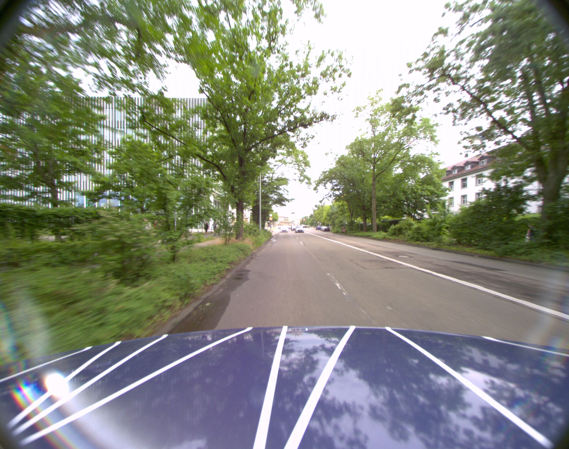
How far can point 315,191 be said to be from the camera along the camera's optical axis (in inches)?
1457

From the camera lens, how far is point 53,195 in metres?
11.8

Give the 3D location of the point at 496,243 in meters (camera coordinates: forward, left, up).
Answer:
(10.89, -11.47, -0.93)

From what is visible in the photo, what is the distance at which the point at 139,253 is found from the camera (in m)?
4.35

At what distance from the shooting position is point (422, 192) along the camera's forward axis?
30835 millimetres

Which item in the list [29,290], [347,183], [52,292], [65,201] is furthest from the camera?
[347,183]

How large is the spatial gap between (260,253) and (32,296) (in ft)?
31.2

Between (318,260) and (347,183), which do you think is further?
(347,183)

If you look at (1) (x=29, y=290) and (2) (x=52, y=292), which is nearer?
(2) (x=52, y=292)

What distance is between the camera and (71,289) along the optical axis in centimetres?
308

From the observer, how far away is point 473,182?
36731mm

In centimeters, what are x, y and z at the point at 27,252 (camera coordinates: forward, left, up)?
(547, 708, -69)

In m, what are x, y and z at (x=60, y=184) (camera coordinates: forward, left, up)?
(12.69, 14.32, 2.70)

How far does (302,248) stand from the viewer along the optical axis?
13011 mm

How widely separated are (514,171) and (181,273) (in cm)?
1626

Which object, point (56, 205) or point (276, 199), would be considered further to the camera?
point (276, 199)

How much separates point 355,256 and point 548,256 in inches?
293

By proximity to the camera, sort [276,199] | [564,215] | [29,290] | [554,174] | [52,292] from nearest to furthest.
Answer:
[52,292]
[29,290]
[564,215]
[554,174]
[276,199]

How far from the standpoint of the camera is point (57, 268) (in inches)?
245

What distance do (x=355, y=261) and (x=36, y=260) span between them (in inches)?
419

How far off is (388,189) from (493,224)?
17.6 metres

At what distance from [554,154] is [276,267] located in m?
13.3

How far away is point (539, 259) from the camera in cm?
839
